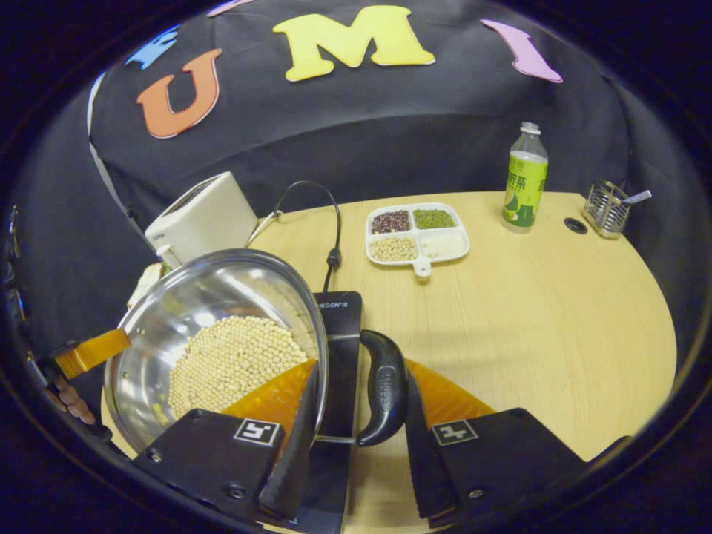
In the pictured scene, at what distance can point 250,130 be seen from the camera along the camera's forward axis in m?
0.458

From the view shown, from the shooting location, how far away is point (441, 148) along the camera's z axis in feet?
1.622

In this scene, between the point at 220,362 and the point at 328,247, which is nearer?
the point at 220,362

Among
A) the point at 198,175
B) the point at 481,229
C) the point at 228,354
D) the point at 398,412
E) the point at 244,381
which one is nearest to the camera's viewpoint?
the point at 398,412

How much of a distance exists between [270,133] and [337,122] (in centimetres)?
16.6

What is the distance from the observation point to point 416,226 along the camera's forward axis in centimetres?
38.8

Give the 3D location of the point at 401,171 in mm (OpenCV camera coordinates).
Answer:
(114, -271, 549)

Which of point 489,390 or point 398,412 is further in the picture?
point 489,390

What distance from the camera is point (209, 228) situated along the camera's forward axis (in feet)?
1.109

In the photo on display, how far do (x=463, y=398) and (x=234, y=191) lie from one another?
0.510 m

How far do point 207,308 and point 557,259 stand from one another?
495 mm

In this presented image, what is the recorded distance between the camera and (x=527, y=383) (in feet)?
0.557

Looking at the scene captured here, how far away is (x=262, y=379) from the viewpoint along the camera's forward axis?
172mm

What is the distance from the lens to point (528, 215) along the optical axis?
0.310 metres

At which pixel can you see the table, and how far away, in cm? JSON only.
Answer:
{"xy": [547, 311], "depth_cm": 22.6}

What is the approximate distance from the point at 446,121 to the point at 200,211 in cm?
56.2

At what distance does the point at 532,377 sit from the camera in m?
0.172

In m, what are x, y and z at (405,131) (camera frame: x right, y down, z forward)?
(0.117, -0.363, 0.472)
